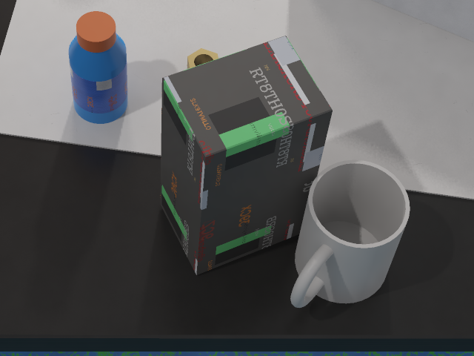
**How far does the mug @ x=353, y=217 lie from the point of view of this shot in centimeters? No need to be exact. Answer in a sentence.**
I'd estimate 89 cm.

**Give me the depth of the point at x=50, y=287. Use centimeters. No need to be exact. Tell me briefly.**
85 cm.

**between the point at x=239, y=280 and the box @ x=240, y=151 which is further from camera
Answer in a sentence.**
The more distant is the point at x=239, y=280.

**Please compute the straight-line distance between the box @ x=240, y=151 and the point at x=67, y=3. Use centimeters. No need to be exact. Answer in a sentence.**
My estimate is 33 cm.

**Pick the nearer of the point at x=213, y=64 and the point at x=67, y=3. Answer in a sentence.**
The point at x=213, y=64 sits closer.

